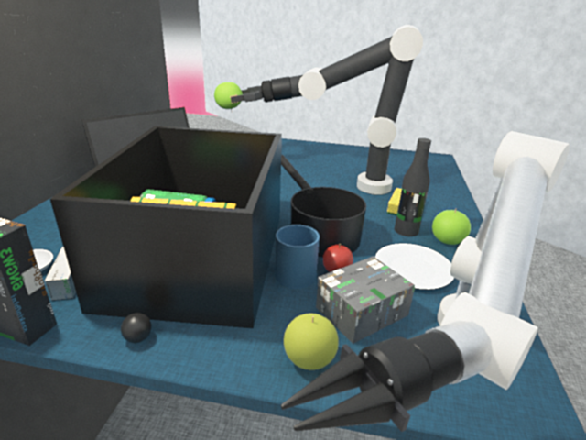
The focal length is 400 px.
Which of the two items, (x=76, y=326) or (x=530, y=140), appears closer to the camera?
(x=530, y=140)

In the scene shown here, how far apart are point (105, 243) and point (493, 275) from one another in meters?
0.543

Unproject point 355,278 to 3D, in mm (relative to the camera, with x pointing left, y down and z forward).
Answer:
(-109, 101, 695)

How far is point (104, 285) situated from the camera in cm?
65.7

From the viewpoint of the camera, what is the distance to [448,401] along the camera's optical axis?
1.855ft

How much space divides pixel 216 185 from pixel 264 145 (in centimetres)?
16.1

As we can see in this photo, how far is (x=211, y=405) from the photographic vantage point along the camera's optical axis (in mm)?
1557

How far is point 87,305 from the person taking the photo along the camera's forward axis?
0.681 meters

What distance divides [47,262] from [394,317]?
2.251 feet

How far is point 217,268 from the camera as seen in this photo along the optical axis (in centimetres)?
62.1

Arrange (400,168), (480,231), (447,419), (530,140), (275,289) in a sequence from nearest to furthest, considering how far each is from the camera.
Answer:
(447,419) < (530,140) < (480,231) < (275,289) < (400,168)

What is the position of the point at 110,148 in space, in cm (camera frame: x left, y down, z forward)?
(51.6, -20.1, 113.0)

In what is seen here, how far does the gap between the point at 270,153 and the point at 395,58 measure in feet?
1.525

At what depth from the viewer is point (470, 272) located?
0.623 meters

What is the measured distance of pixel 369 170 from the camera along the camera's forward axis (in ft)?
3.829

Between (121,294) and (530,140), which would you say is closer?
(530,140)

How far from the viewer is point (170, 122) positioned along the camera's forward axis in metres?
1.229

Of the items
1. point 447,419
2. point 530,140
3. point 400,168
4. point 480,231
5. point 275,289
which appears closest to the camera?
point 447,419

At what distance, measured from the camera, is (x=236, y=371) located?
596 mm

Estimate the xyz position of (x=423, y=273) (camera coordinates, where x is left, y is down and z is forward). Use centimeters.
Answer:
(-27.0, 11.1, 82.7)

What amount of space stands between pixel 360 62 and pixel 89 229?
793 mm

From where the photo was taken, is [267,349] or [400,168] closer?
[267,349]

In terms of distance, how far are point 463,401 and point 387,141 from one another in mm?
710
